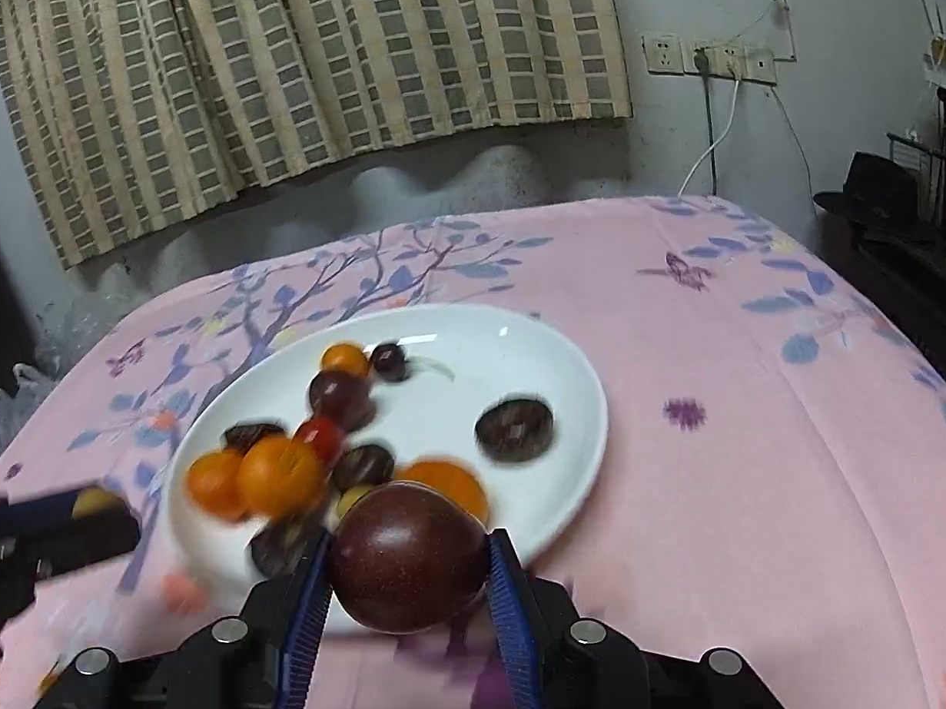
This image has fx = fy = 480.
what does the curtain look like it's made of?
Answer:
It looks like woven fabric.
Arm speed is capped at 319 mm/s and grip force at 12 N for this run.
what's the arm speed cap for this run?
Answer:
The arm speed cap is 319 mm/s.
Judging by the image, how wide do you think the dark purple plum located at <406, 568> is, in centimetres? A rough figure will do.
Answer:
Approximately 4 cm.
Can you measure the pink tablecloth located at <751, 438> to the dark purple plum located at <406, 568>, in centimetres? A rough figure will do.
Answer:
21 cm
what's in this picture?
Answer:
A gripper holding a dark red round item by a white plate of assorted fruit-like pieces on a pink patterned cloth.
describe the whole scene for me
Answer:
A black and blue gripper is holding a round, dark red fruit-like object in front of a white plate. The plate has orange, red and dark round items on it and sits on a pink cloth with a branch and leaf print. Behind it is a pale wall with some outlets and cables.
